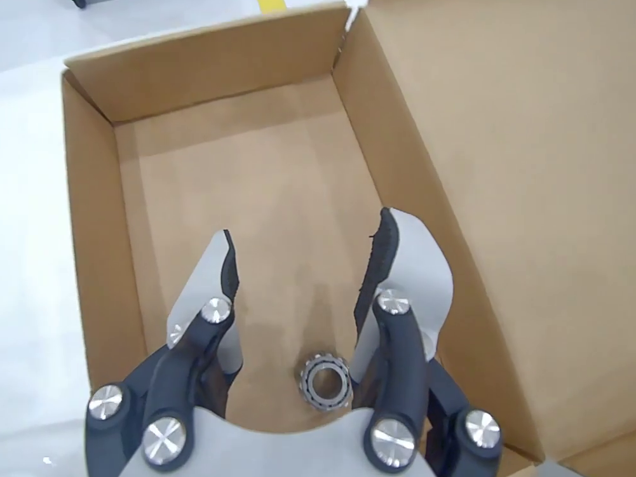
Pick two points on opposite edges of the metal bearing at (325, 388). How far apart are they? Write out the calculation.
Actual size ≈ 3.5 cm
Edges: (317, 354), (331, 410)
Size in the image = √((331 - 317)² + (410 - 354)²) = 58 px
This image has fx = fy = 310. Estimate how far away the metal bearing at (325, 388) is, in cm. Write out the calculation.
Distance = focal length · actual size / size in the image = 310 · 3.5 / 58 = 18.7 cm
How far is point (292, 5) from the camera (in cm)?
108.0
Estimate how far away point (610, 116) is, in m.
0.167
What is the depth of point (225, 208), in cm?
23.9
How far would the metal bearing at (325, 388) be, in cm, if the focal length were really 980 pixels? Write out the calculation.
Distance = focal length · actual size / size in the image = 980 · 3.5 / 58 = 59.1 cm
